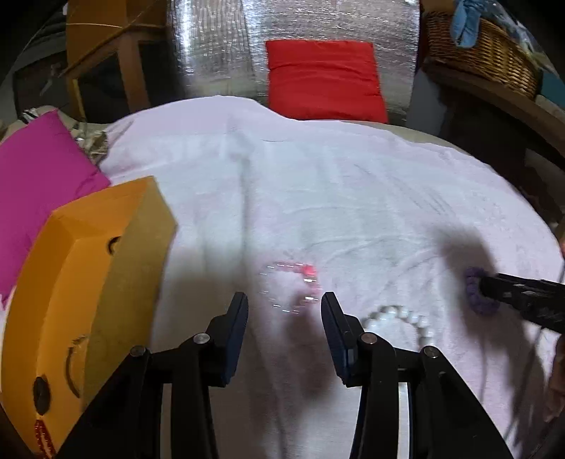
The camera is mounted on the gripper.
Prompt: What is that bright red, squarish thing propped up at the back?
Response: It is a red cushion.

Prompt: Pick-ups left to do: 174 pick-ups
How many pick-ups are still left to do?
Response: 174 pick-ups

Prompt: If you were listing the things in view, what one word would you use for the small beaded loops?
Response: Bracelets

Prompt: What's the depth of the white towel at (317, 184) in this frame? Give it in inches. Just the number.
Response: 10.0

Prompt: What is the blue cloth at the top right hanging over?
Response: A wicker basket

